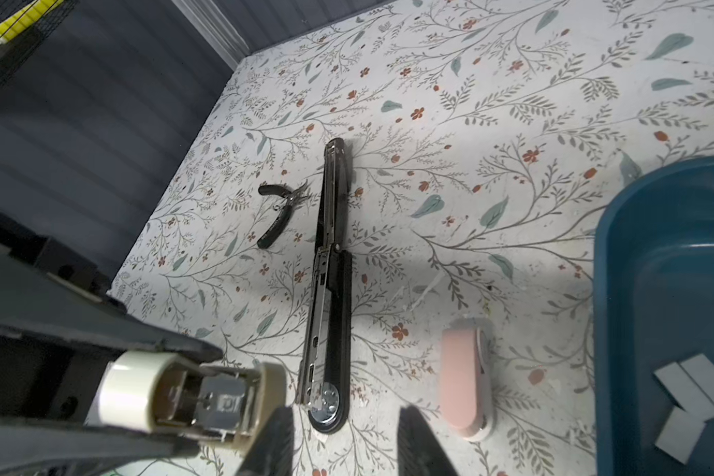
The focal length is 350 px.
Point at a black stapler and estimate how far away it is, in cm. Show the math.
Location: (329, 301)
Opposite edges: (322, 433), (328, 142)
Size in the image = sqrt((328 - 322)^2 + (433 - 142)^2) = 291 px
Actual size ≈ 28.4 cm
Depth = focal length * actual size / size in the image = 350 * 28.4 / 291 = 34.2 cm
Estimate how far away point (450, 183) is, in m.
0.34
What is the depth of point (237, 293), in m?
0.42
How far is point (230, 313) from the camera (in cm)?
41.2
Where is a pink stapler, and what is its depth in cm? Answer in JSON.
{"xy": [461, 376], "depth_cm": 21.7}
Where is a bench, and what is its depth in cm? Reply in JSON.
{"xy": [539, 101], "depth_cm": 32.5}
